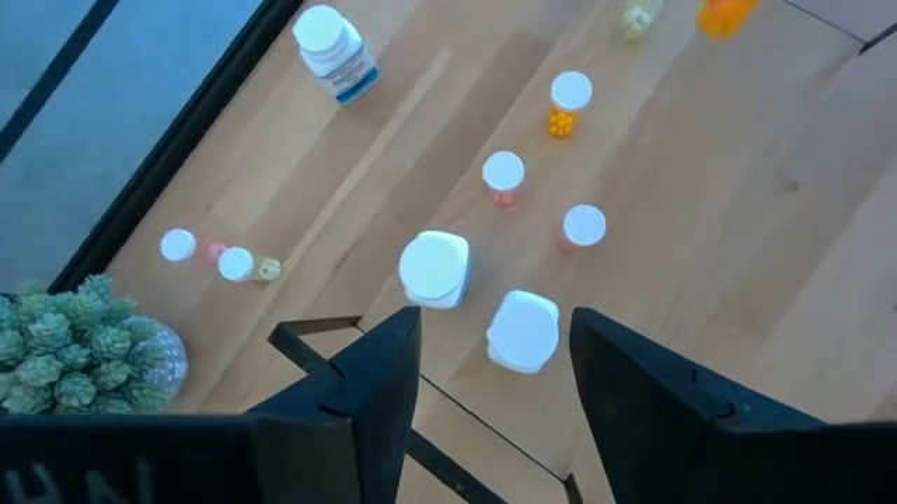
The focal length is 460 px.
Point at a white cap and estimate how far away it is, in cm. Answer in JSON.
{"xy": [571, 84], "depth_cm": 30.2}
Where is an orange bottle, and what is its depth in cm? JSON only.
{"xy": [718, 23], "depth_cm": 22.9}
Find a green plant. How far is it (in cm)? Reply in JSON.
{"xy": [76, 359], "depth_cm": 31.0}
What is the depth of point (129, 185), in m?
0.430
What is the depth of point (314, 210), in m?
0.426
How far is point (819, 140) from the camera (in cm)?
38.1
